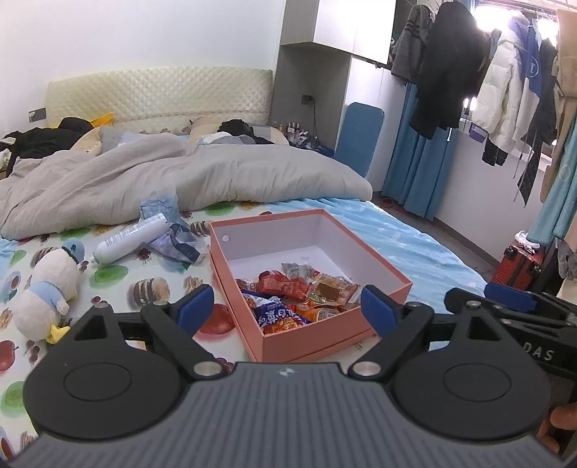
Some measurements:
Prompt: How far back from the lens is the bed at column 426, row 245? Report lengths in centimetres. Roughly is fine. Just the number.
Response: 85

Prompt: Compare the depth of the orange box at column 307, row 344 and the open pink box at column 361, row 248; which is closer to the camera?
Response: orange box

Prompt: Tell me which of the surface at column 103, row 286 and the surface at column 62, row 166 is more distant from the lens.
Response: surface at column 62, row 166

Prompt: From the camera's point of view, is the snacks at column 296, row 295 or the surface at column 402, row 67 farther away?
Response: surface at column 402, row 67

Prompt: Tell me which of the surface at column 168, row 253 and the surface at column 186, row 109 is more distant from the lens.
Response: surface at column 186, row 109

Prompt: Is the surface at column 321, row 95 farther from the camera than the surface at column 80, row 100, or is it the other way around?
Response: surface at column 321, row 95

